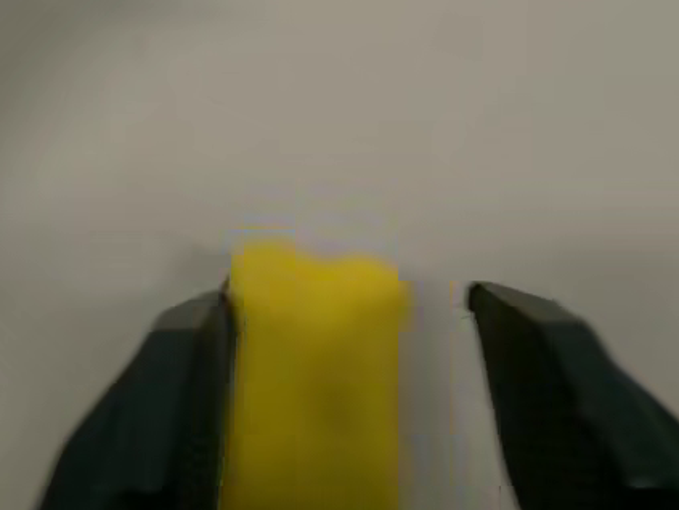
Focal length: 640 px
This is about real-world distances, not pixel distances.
So how far is point (x=352, y=467) from point (x=281, y=311)? A rough figure will do. 1 inch
Depth reading at point (x=161, y=419)? A rough figure will do. 3 inches
Estimate, in the real 3D scene, the distance from point (x=591, y=360) to point (x=161, y=419). A rough figure will do. 2 inches
please estimate depth for point (x=591, y=360)
A rough figure will do. 3 inches
How far does the camera sit from point (x=281, y=311)? A rough figure will do. 4 inches
How far does point (x=167, y=350) lie from the point of view of this shot? A rough figure will do. 3 inches
From this vantage point, how far off is point (x=296, y=408)? A rough figure will do. 4 inches
